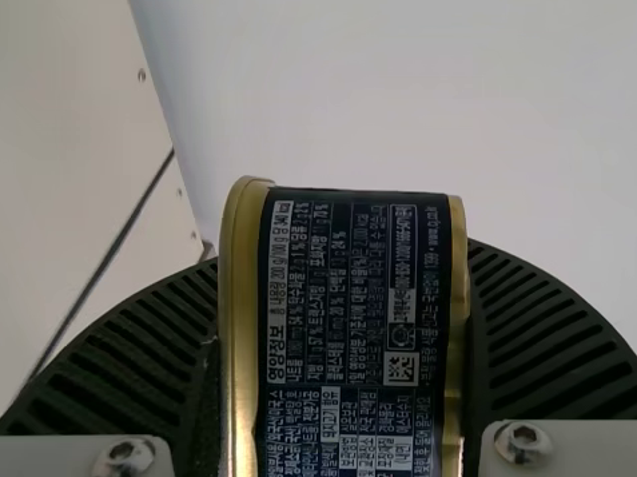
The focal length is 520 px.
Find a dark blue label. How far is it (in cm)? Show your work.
Position in the image: (355, 265)
Endpoints: (260, 373), (443, 376)
Size in pixels = √((443 − 260)² + (376 − 373)²) = 183 px
Actual size ≈ 3.5 cm
Distance from the camera = focal length × actual size / size in pixels = 520 × 3.5 / 183 = 9.9 cm
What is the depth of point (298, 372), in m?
0.100
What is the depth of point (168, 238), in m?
0.878
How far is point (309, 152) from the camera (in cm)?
77.5
